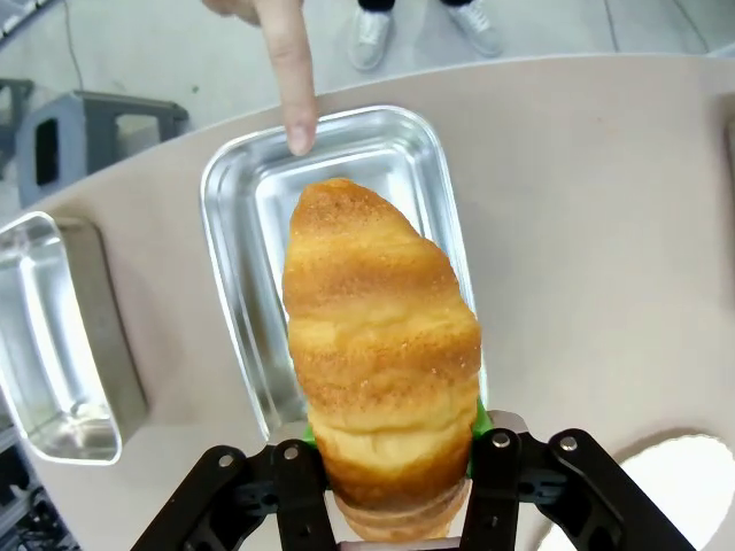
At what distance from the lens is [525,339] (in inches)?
10.37

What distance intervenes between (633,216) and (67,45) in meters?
1.851

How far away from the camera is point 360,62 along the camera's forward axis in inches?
40.15

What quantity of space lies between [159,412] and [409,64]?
106.3cm

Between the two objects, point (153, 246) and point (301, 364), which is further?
point (153, 246)

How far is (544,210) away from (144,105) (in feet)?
3.468

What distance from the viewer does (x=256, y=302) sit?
253 millimetres

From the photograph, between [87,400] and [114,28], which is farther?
[114,28]

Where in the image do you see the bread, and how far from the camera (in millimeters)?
(379, 346), 104 millimeters

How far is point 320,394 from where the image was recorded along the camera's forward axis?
0.107 m

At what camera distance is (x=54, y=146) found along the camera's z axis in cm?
70.9

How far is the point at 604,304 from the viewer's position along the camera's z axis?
255 millimetres

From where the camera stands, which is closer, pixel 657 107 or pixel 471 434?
pixel 471 434

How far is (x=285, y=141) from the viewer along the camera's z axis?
0.210 metres

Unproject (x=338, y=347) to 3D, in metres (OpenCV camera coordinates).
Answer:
(-0.007, 0.017, 0.104)

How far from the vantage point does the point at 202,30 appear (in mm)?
1103

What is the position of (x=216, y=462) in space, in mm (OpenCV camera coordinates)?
(-43, 51, 106)

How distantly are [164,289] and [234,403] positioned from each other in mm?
97
